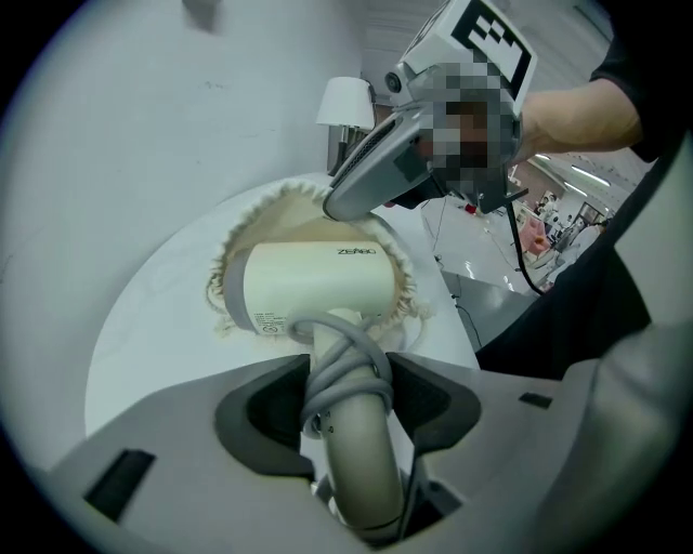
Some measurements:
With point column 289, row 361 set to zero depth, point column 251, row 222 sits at 32 mm.
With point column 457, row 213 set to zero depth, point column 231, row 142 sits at -2519 mm.
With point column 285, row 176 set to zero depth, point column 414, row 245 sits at -318 mm.
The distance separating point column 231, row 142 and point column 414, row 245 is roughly 542 mm.
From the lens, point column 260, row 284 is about 95 mm away.
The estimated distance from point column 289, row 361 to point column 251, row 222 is 102 mm.
